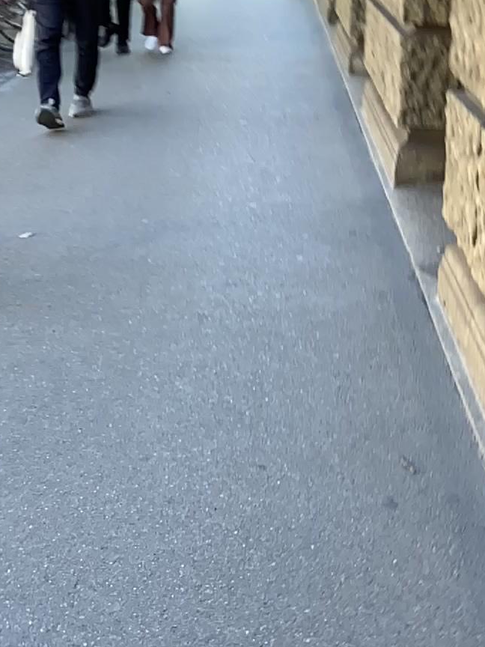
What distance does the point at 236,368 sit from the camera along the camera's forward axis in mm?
3653

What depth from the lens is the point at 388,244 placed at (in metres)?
4.87

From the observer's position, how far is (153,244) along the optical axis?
4847 mm

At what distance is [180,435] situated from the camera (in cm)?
323

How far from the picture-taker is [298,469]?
304 centimetres

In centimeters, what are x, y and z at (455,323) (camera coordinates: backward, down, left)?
(-395, 0, -71)

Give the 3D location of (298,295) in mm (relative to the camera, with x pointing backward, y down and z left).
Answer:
(-4269, -101, -200)

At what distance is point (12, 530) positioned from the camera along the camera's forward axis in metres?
2.78

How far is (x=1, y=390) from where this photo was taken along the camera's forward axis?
3.53m

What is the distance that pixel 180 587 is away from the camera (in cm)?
255

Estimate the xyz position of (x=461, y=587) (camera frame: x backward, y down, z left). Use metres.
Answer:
(-2.51, 0.55, -0.46)

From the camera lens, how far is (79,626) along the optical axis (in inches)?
95.5
